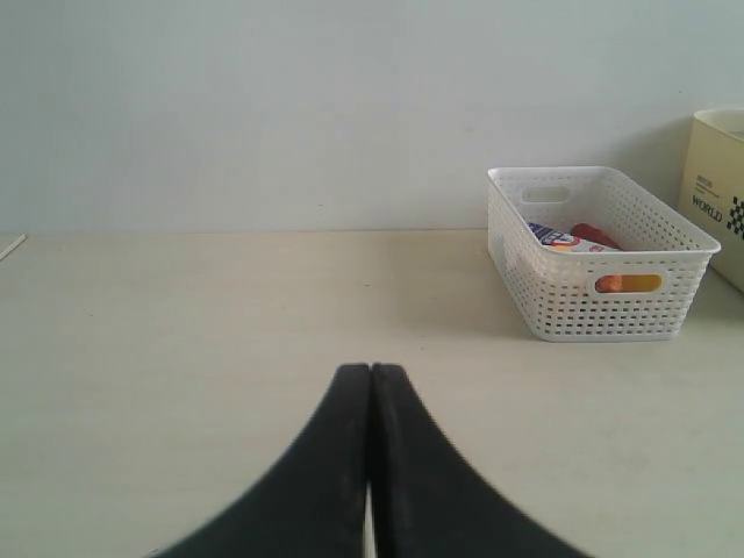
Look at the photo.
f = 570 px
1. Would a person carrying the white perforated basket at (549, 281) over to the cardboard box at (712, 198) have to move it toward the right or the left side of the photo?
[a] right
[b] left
[a] right
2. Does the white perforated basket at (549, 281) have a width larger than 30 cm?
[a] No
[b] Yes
[a] No
